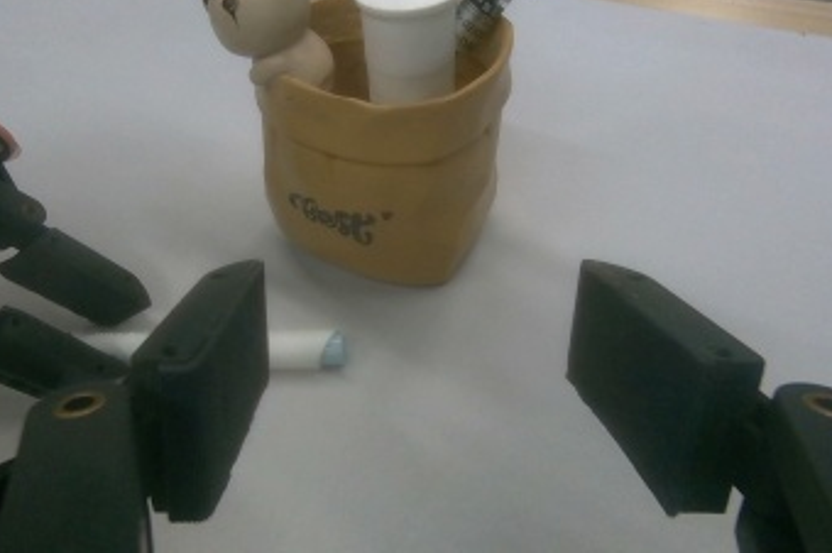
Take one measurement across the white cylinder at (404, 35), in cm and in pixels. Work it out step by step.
Actual span ≈ 2.3 cm
Endpoints: (363, 35), (456, 35)
Span in pixels = 456 - 363 = 93 px
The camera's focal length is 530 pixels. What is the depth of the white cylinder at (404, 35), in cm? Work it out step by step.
Distance = focal length × actual span / span in pixels = 530 × 2.3 / 93 = 13.1 cm
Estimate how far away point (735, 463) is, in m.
0.069
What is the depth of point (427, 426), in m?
0.159
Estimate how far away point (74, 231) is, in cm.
22.8
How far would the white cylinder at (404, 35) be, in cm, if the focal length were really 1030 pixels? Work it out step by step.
Distance = focal length × actual span / span in pixels = 1030 × 2.3 / 93 = 25.5 cm
